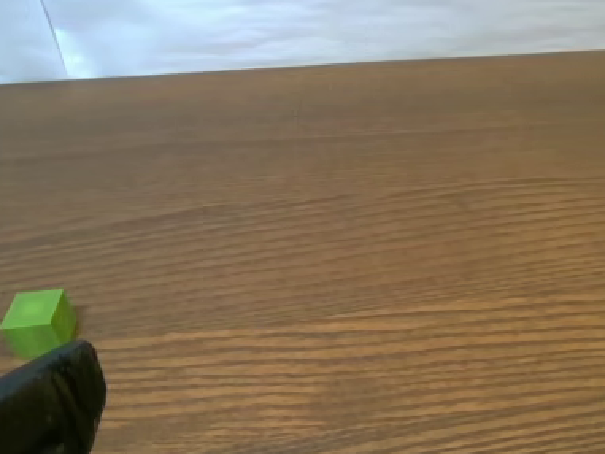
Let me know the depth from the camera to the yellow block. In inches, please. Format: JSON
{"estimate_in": null}

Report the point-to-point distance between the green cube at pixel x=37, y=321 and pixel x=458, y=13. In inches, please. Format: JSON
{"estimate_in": 20.3}

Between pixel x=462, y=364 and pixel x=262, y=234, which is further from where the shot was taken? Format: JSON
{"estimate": "pixel x=262, y=234"}

